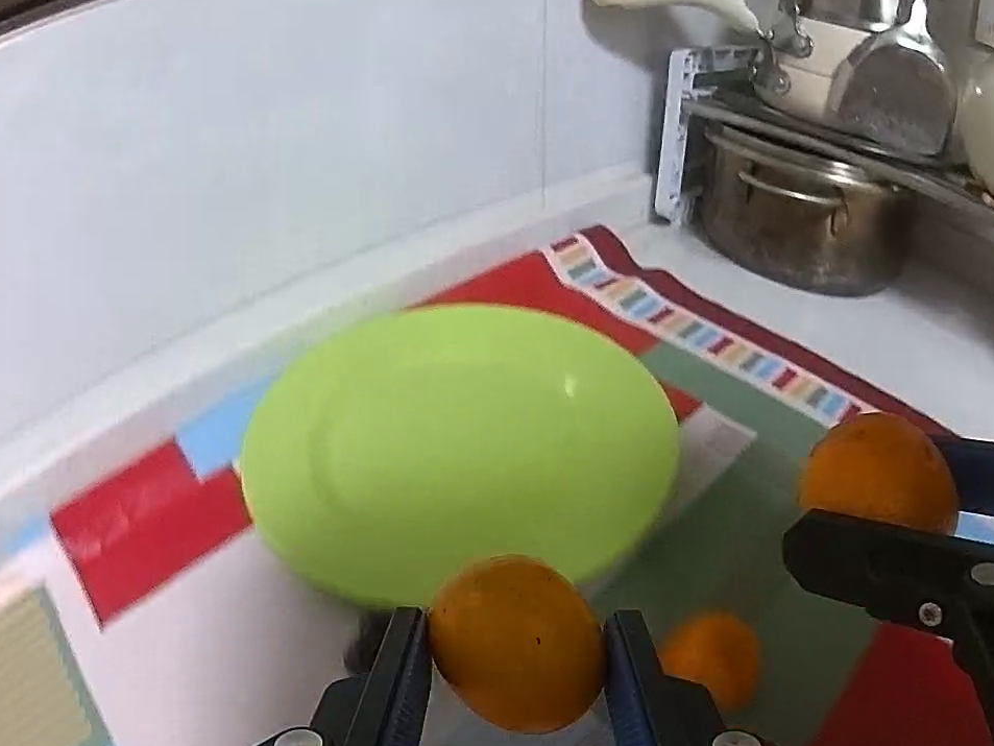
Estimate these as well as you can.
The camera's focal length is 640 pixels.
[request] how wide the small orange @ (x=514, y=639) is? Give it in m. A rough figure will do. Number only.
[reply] 0.03
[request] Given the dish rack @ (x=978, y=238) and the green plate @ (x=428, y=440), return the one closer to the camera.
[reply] green plate
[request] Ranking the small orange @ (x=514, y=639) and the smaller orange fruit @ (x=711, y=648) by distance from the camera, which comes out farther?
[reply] smaller orange fruit
